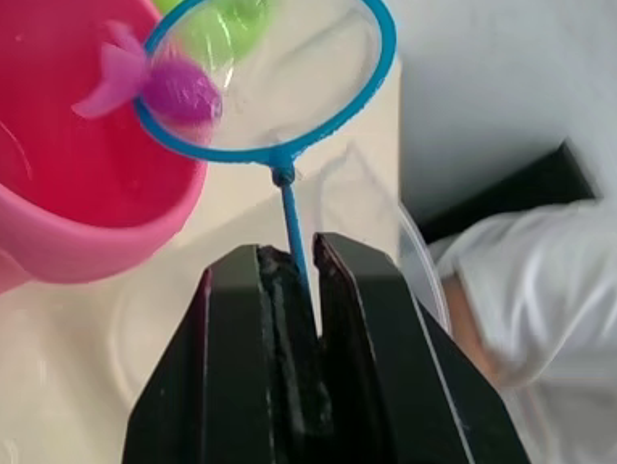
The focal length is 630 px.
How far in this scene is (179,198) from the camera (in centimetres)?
17.7

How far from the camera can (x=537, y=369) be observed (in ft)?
2.864

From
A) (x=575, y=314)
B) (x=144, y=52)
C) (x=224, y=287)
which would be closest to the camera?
(x=224, y=287)

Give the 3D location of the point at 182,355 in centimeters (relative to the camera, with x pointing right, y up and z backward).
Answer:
(-1.4, -1.3, -6.8)

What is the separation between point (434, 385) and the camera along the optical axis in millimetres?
64

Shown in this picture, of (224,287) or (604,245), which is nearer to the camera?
(224,287)

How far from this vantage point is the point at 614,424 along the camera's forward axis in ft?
2.939

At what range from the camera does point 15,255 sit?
15.0 cm

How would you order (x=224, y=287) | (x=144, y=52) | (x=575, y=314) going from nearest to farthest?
(x=224, y=287)
(x=144, y=52)
(x=575, y=314)

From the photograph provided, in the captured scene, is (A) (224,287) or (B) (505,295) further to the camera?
(B) (505,295)

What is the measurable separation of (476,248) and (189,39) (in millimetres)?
765

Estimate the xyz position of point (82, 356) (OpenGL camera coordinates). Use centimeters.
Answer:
(-9.4, -5.2, -25.7)

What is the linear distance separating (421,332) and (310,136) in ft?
0.327

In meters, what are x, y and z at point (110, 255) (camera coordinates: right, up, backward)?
(-0.053, -0.006, -0.164)

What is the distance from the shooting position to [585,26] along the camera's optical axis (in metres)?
0.869

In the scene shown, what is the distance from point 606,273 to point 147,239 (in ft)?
2.606

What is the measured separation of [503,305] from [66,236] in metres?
0.784

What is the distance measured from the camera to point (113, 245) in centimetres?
16.4

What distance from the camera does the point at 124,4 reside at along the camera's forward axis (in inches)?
7.94

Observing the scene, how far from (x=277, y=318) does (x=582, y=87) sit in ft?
3.182

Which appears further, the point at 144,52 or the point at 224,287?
the point at 144,52

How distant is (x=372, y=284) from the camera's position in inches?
2.90
